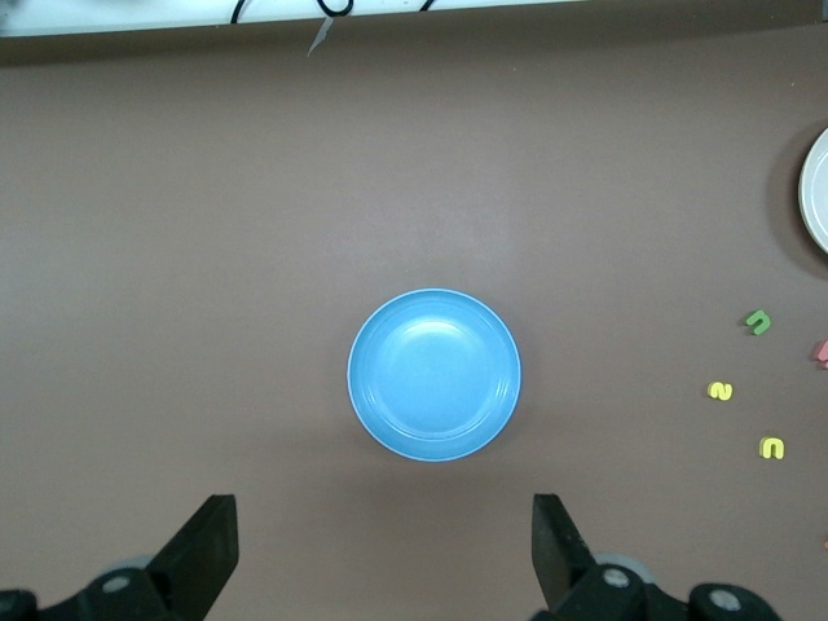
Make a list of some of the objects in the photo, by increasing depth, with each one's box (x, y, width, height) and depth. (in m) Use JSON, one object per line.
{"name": "yellow plastic letter", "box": [759, 437, 25, 22], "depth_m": 0.585}
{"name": "yellow plastic letter", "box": [708, 382, 24, 19], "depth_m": 0.588}
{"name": "blue plate", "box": [348, 289, 173, 173], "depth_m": 0.589}

